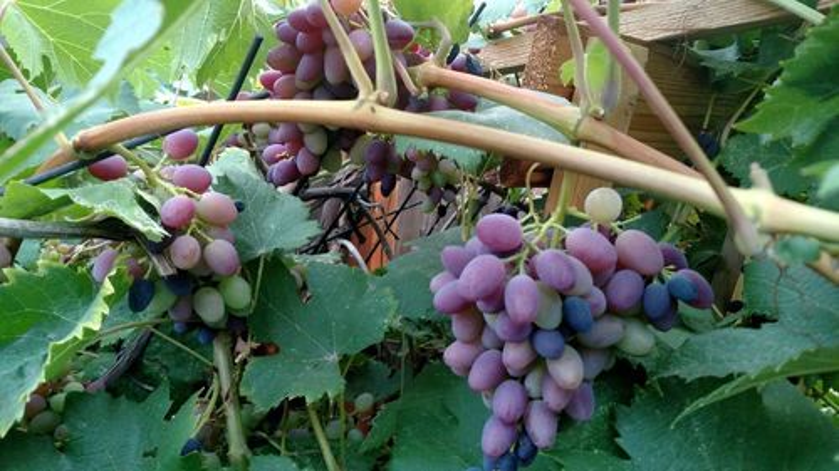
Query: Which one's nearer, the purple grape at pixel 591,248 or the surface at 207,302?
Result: The purple grape at pixel 591,248, by the look of it.
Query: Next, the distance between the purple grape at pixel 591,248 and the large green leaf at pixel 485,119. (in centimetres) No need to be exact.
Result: Approximately 10 centimetres.
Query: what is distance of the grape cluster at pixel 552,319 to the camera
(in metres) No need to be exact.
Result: 0.58 metres or so.
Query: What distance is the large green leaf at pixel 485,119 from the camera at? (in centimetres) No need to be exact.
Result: Approximately 66 centimetres.
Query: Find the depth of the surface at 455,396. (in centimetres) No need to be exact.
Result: Roughly 71 centimetres from the viewpoint.
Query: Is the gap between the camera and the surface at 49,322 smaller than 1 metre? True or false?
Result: true
